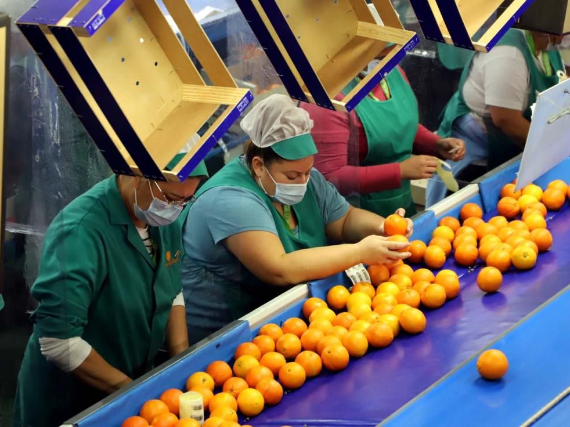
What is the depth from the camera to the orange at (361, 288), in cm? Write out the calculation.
Edges: (351, 288), (375, 293)
True size parallel to the image plane ≈ 9.9 cm
Apparent size = sqrt((375 - 351)^2 + (293 - 288)^2) = 25 px
Focal length ≈ 810 px
Depth = focal length * true size / apparent size = 810 * 9.9 / 25 = 320.8 cm
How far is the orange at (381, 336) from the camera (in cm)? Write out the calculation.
Edges: (365, 335), (394, 335)
True size parallel to the image plane ≈ 10.1 cm
Apparent size = 394 - 365 = 29 px
Depth = focal length * true size / apparent size = 810 * 10.1 / 29 = 282.1 cm
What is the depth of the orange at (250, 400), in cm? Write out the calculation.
Edges: (250, 387), (250, 416)
True size parallel to the image plane ≈ 9.3 cm
Apparent size = 416 - 387 = 29 px
Depth = focal length * true size / apparent size = 810 * 9.3 / 29 = 259.8 cm
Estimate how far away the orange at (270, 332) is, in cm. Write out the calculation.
Edges: (261, 327), (281, 336)
True size parallel to the image plane ≈ 8.1 cm
Apparent size = sqrt((281 - 261)^2 + (336 - 327)^2) = 22 px
Depth = focal length * true size / apparent size = 810 * 8.1 / 22 = 298.2 cm
